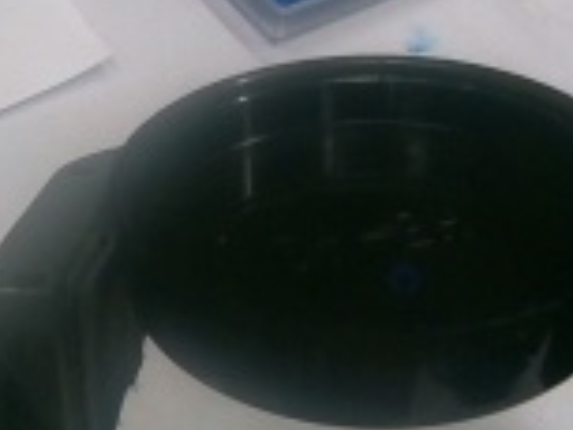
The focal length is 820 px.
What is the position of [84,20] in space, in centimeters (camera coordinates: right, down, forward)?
(-5.6, -5.4, 22.2)

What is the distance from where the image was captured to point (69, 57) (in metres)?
0.213

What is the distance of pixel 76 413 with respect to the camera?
7.5 centimetres

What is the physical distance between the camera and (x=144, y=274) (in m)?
0.084

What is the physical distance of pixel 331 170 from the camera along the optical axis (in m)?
0.122

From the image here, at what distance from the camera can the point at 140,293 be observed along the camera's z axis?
0.084m

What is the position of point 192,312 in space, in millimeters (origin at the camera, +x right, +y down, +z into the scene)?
(-9, 9, 80)

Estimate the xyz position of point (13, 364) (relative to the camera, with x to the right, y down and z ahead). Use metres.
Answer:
(-0.024, 0.013, 0.072)

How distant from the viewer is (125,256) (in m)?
0.085

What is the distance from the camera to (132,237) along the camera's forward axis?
0.086 meters

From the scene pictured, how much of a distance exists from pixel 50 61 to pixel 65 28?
0.044 ft

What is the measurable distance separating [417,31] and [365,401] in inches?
7.46

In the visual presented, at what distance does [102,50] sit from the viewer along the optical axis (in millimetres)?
217

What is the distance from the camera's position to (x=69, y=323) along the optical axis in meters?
0.073
